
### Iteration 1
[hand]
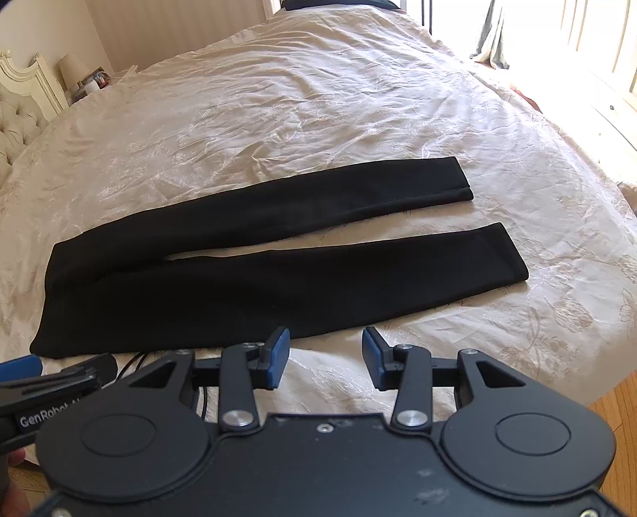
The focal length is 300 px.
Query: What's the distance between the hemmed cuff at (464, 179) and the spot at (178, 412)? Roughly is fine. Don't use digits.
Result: twenty inches
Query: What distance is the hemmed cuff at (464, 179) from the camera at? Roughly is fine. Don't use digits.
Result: eighteen inches
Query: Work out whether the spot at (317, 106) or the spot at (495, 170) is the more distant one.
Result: the spot at (317, 106)

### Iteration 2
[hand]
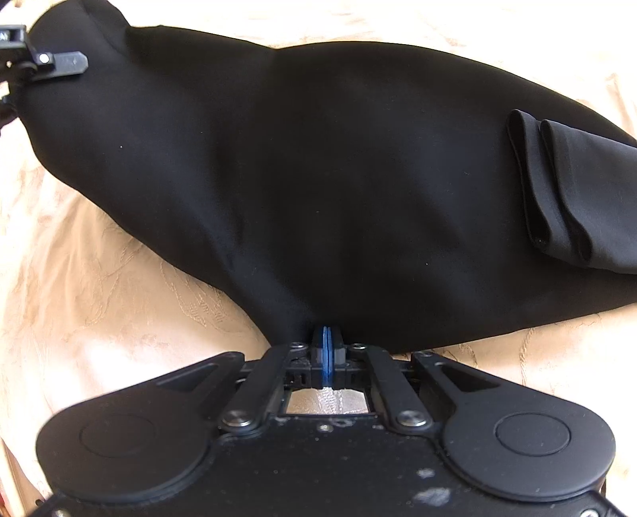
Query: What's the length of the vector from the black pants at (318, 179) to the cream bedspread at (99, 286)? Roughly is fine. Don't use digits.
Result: six inches
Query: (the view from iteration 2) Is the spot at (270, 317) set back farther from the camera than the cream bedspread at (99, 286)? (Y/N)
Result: N
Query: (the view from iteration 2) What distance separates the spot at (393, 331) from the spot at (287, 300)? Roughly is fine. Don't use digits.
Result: two inches
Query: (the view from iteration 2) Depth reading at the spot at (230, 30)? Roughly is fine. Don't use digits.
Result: seven inches
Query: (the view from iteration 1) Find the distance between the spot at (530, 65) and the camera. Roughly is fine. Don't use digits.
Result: sixty inches
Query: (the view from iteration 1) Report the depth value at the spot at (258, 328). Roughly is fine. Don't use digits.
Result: fourteen inches
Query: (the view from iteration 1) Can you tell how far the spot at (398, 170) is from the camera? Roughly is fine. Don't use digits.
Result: eighteen inches
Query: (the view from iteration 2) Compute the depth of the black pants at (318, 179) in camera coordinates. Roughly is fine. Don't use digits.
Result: five inches
